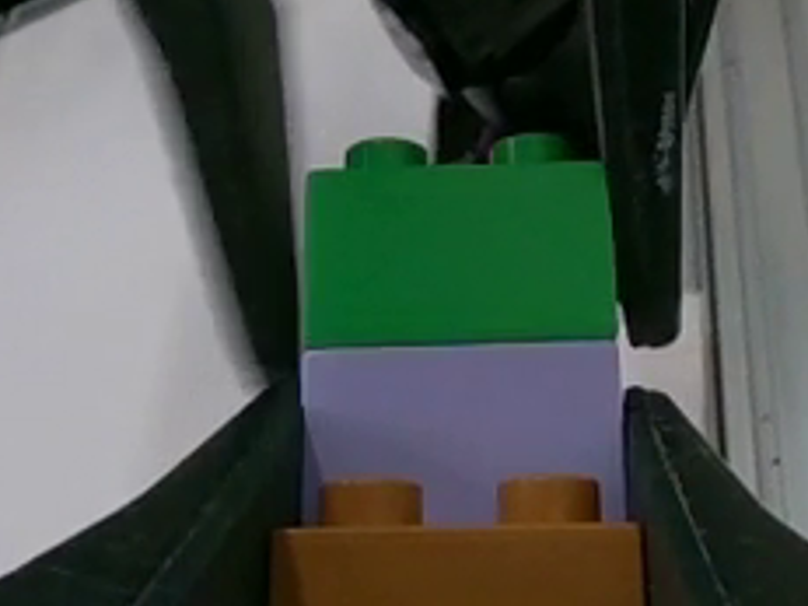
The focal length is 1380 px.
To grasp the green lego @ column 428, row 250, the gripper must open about 1.9 cm.
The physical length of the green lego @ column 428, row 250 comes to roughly 3.1 cm.
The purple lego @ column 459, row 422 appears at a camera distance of 13.3 cm.
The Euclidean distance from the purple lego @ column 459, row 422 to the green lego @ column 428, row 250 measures 1.8 cm.
